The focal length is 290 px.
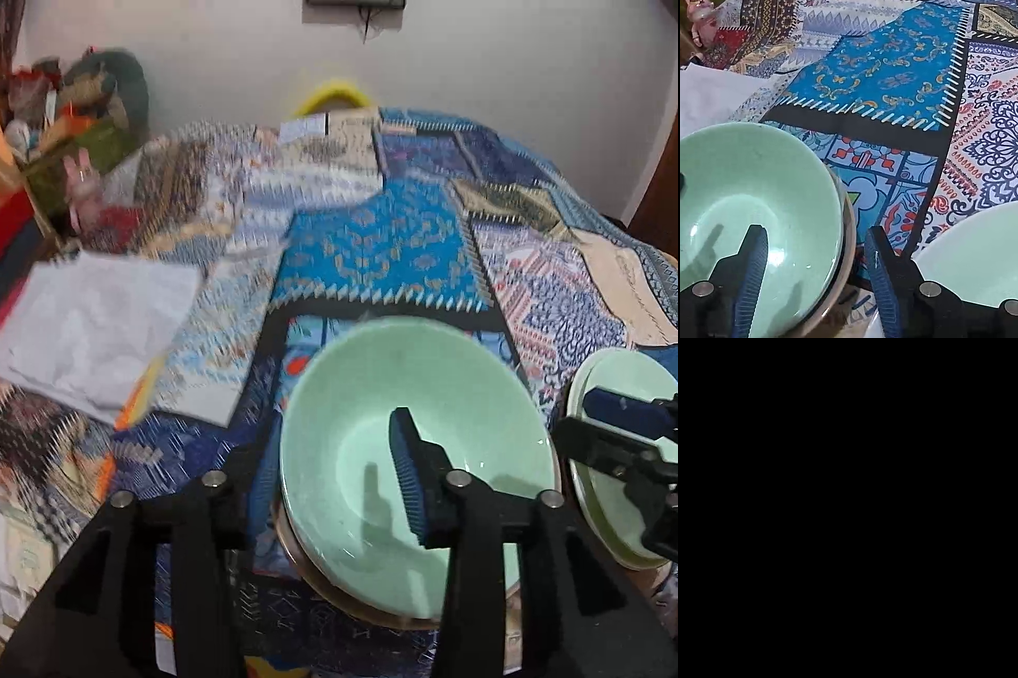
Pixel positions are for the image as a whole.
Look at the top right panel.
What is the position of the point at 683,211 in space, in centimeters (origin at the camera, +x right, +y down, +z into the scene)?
(-11.9, 3.1, 18.4)

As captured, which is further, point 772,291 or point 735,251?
point 735,251

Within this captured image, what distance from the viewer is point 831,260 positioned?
145mm

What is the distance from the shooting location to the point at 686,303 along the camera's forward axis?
0.213 feet

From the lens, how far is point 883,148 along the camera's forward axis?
0.808ft

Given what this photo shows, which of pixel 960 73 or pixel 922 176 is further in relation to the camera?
pixel 960 73

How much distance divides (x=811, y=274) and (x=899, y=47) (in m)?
0.284

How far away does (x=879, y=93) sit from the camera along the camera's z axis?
288 millimetres

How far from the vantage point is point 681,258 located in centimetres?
17.3

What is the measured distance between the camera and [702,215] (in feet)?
0.629

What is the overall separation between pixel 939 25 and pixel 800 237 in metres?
0.331

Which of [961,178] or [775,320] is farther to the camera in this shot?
[961,178]

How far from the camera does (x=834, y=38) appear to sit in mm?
507

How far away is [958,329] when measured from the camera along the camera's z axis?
6.3 cm

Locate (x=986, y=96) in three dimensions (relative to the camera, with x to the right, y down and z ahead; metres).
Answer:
(0.132, -0.067, 0.248)

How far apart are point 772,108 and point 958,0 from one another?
0.344m

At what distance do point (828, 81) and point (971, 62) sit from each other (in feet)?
0.541
